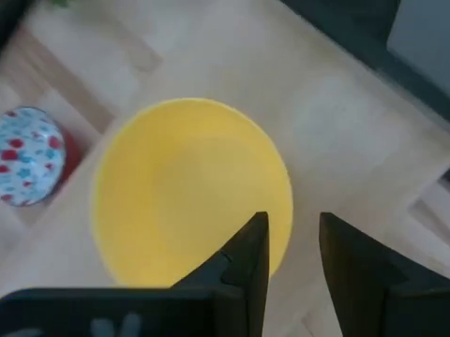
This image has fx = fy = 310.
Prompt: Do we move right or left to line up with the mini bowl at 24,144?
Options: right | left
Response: left

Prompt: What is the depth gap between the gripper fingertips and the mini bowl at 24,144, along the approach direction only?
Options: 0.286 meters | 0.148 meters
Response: 0.286 meters

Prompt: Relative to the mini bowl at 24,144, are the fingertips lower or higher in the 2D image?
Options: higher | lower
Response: lower

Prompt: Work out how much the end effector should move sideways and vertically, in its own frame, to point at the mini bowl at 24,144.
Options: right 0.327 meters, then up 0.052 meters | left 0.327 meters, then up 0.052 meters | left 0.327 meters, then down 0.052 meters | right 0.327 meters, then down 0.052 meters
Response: left 0.327 meters, then down 0.052 meters

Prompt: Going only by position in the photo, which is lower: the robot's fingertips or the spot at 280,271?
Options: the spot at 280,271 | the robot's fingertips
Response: the spot at 280,271

